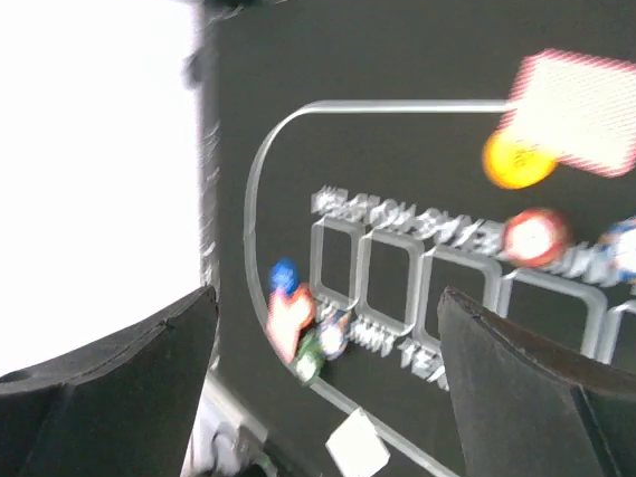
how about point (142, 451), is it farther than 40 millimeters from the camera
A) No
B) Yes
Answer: B
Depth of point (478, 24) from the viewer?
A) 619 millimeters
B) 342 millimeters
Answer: B
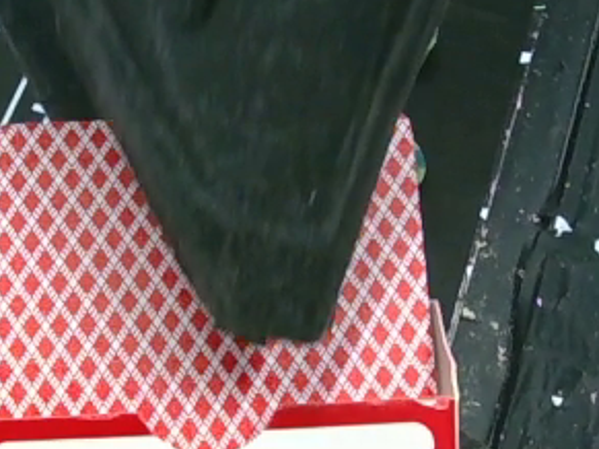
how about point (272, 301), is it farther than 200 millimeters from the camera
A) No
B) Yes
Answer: A
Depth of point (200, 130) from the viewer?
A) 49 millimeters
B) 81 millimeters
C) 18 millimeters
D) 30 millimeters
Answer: B
